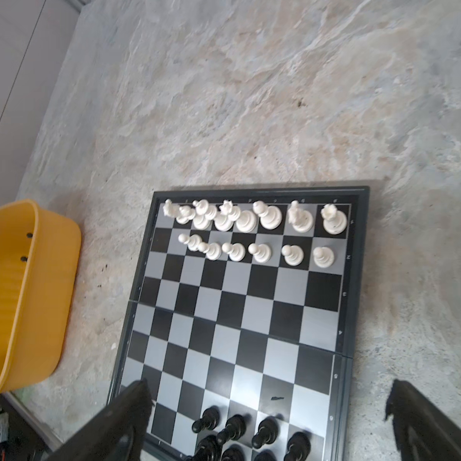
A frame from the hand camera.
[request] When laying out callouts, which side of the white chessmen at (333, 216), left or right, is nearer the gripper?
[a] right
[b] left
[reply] [b]
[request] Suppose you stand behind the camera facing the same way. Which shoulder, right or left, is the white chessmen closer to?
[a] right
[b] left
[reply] [a]
